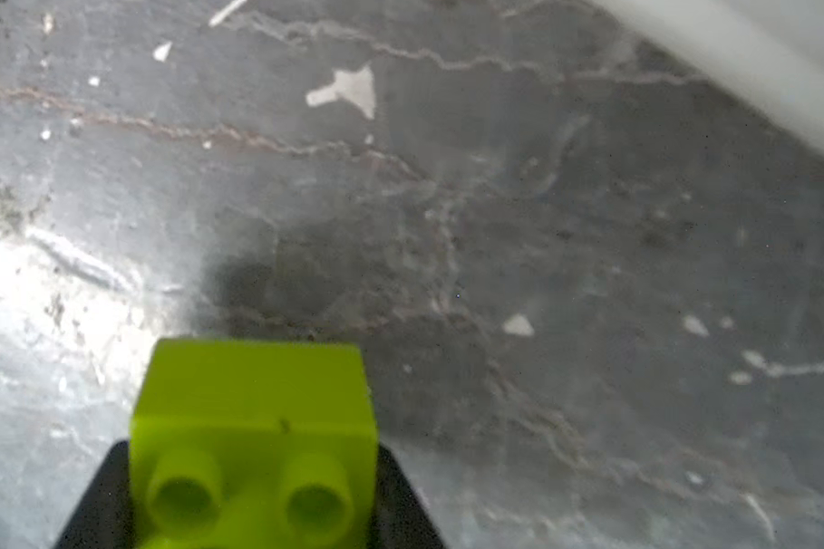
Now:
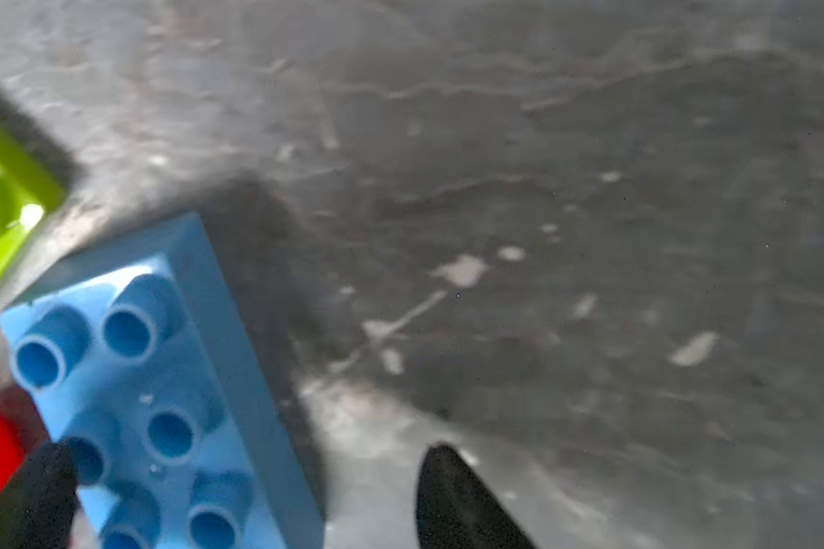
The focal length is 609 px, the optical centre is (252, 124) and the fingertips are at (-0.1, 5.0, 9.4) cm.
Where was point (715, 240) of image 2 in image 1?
[432, 468]
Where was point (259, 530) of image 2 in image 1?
out of view
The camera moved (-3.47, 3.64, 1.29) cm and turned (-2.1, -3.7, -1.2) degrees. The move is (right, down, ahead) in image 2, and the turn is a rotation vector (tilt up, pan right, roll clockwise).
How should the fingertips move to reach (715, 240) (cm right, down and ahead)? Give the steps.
In image 1: (432, 468)
Lens distortion: small
Corrected for the turn = (432, 468) rotated by (2.1, 3.7, 1.2) degrees = (464, 450)
Shift in x = 464 − 715 = -251 px
Pixels from centre = 464 − 252 = 212 px
Depth = (focal length × move right − pixels from centre × move ahead) ÷ shift = (609 × (-3.47) − 212 × 1.29) ÷ (-251) = (-2113.23 − 273.48) ÷ (-251) = -2386.71 ÷ (-251) = 9.5 cm
Right of the camera = (x − centre x) × depth ÷ focal length = (715 − 252) × 9.5 ÷ 609 = 7.2 cm
Down from the camera = (y − centre y) × depth ÷ focal length = (240 − 124) × 9.5 ÷ 609 = 1.8 cm
Offset = (right, down, depth) − fingertips = (7.2, 1.8, 9.5) − (-0.1, 5.0, 9.4) = (7.3, -3.2, 0.1) cm
If I closed now, would that point be between the fingertips? no
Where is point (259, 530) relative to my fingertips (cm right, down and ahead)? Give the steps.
In image 1: out of view, so can't triangulate
Depth by eye ≈ 9.8 cm
Right of the camera ≈ 0.1 cm
Down from the camera ≈ 6.1 cm
Offset = (right, down, depth) − fingertips = (0.1, 6.1, 9.8) − (-0.1, 5.0, 9.4) = (0.2, 1.1, 0.4) cm
If I closed now, would that point be between the fingertips? maybe
